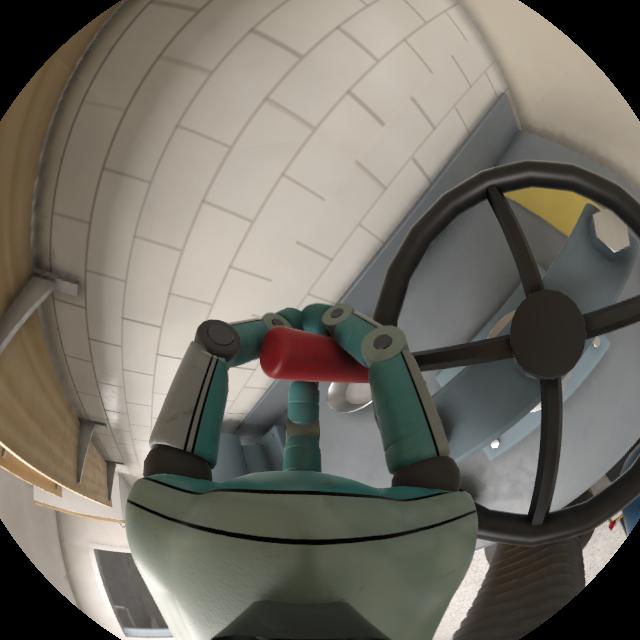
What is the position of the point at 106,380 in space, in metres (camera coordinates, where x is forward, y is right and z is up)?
(0.338, -0.482, -0.136)

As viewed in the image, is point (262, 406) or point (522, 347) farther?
point (262, 406)

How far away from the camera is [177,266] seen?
273 millimetres

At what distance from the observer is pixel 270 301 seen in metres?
0.38

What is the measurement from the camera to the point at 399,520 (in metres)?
0.02

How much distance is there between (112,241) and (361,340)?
335 mm

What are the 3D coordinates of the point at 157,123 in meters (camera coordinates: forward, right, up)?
(0.137, -0.182, 0.219)

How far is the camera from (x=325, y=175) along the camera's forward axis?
10.43 inches

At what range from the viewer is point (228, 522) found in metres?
0.02

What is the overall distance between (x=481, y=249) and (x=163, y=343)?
61.2cm

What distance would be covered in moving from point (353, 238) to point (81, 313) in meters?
0.49

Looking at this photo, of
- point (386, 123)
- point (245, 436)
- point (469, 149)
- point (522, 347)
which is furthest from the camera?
point (245, 436)

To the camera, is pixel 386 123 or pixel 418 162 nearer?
pixel 386 123

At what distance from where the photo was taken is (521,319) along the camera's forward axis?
7.3 cm

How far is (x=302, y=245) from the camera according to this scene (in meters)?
0.33

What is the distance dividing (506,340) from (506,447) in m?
0.28

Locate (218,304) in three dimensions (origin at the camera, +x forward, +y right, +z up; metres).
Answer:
(0.345, -0.166, 0.025)

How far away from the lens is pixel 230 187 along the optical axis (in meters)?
0.23

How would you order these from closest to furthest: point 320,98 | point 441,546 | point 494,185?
point 441,546, point 494,185, point 320,98

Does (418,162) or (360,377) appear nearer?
(360,377)

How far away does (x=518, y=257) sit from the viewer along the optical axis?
83 mm

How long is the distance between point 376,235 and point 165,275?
0.34 meters

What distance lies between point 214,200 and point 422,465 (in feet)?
1.01
